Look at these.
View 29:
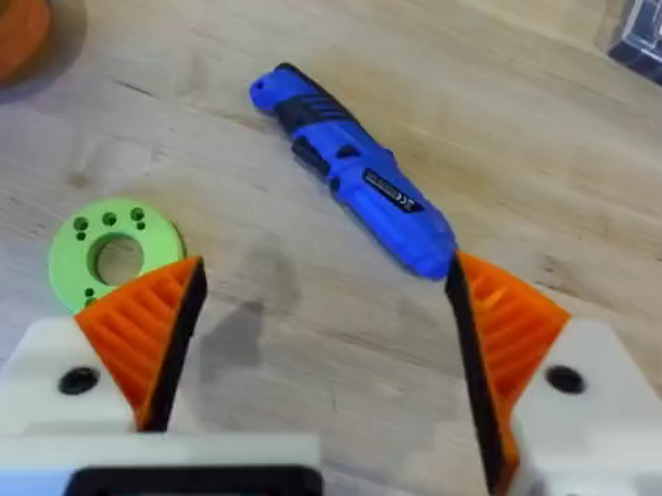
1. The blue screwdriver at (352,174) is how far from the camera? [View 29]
36.6 centimeters.
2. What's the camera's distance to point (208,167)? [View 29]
39.0 centimeters.
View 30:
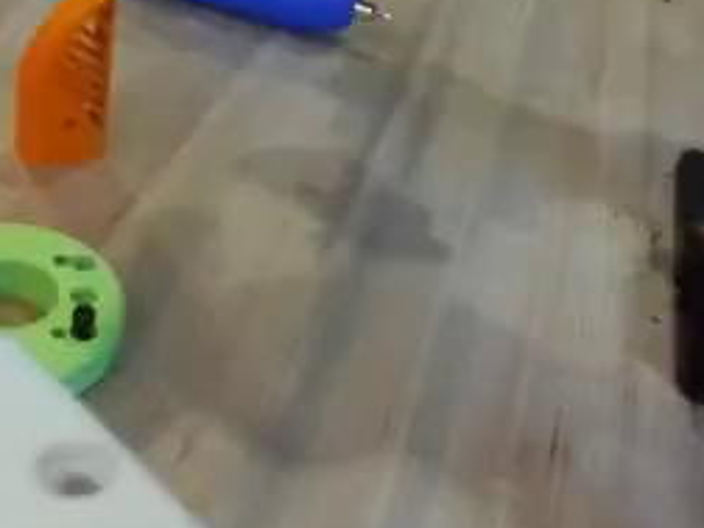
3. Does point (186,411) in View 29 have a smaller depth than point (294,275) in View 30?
Yep.
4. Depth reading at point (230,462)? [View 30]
35.8 centimeters.
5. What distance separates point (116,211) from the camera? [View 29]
35.3 centimeters.
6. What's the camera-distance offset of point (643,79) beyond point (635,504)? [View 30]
28.8 centimeters.
